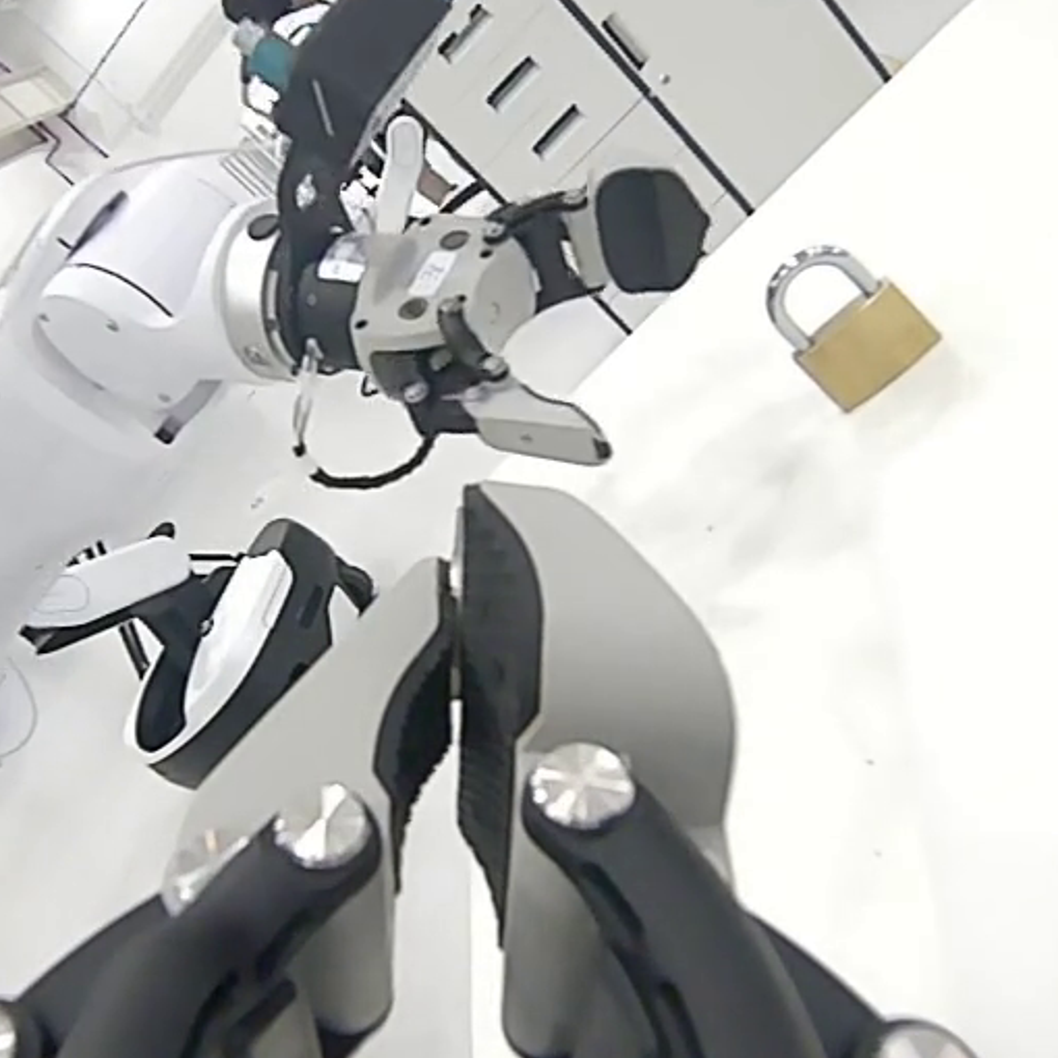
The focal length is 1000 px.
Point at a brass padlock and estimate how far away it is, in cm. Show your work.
Pixel: (880, 332)
Edge pixels: (797, 360), (884, 283)
Span in pixels = sqrt((884 - 797)^2 + (360 - 283)^2) = 116 px
True span ≈ 4.2 cm
Distance from the camera = focal length * true span / span in pixels = 1000 * 4.2 / 116 = 36.2 cm
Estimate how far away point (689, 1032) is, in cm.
6.7
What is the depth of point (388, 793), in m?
0.096
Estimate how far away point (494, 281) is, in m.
0.367
